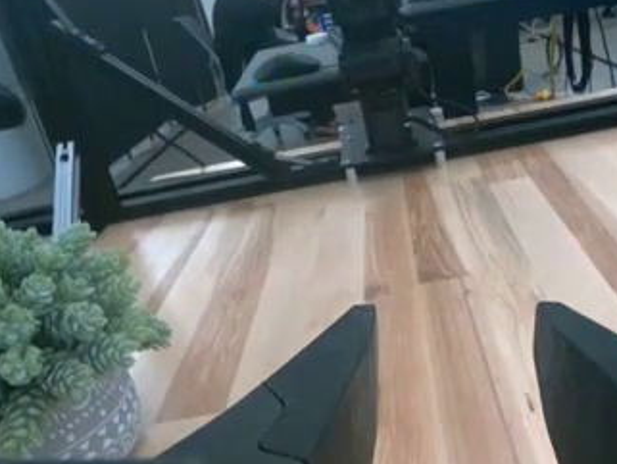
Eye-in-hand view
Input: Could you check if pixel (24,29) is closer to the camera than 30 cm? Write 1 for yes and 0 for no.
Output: 0
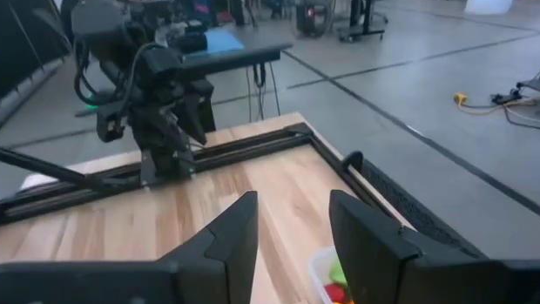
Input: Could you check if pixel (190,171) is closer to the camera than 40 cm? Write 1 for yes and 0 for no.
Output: 0
